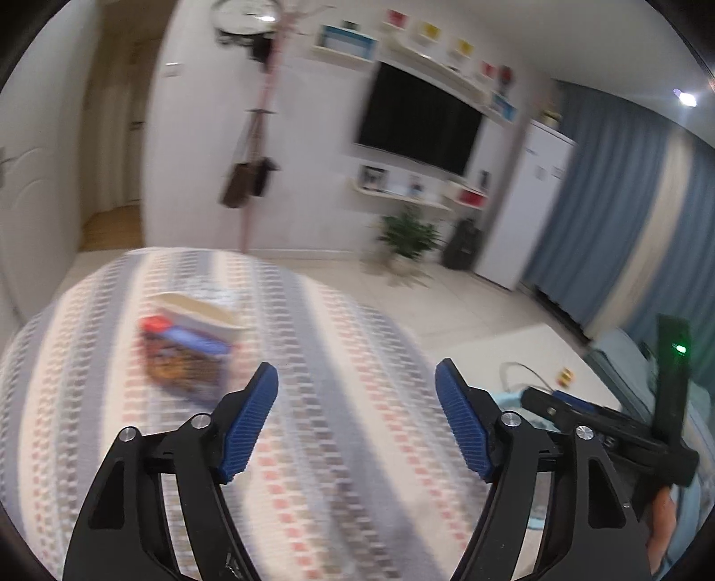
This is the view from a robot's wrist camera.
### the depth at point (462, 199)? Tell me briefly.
Close to 82.3 in.

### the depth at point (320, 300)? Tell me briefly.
Close to 14.3 in.

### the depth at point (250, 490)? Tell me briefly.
Close to 6.3 in.

